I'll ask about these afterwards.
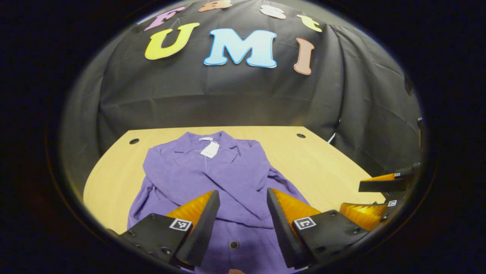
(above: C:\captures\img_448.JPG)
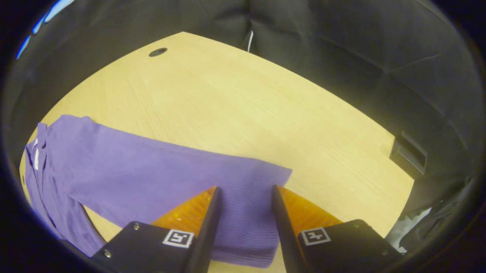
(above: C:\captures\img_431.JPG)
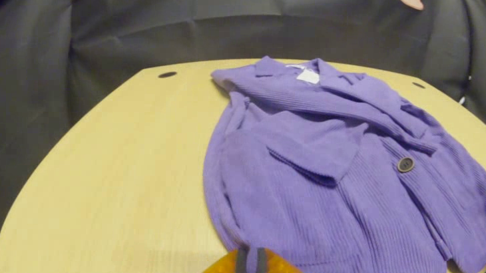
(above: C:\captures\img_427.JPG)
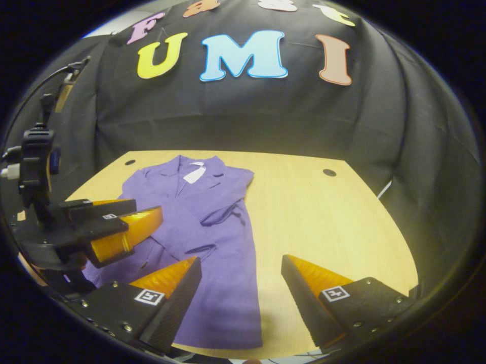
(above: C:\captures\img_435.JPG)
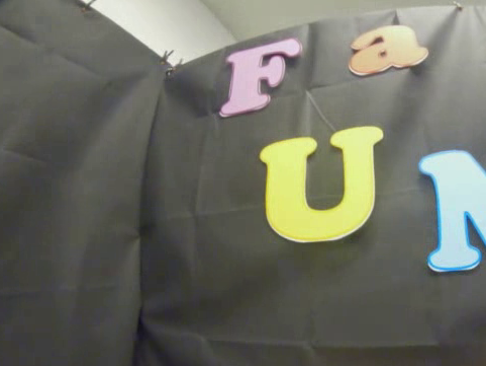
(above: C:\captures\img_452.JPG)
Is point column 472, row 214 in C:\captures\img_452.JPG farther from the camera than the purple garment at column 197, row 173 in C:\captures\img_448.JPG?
yep
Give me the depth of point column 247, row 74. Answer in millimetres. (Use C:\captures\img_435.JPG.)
472 millimetres
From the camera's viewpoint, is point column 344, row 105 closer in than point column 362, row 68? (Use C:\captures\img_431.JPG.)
yep
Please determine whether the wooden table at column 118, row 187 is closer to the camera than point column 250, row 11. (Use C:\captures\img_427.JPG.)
yep
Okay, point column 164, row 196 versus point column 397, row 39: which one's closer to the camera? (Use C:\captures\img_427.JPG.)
point column 164, row 196
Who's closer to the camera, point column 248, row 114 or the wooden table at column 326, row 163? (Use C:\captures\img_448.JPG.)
the wooden table at column 326, row 163
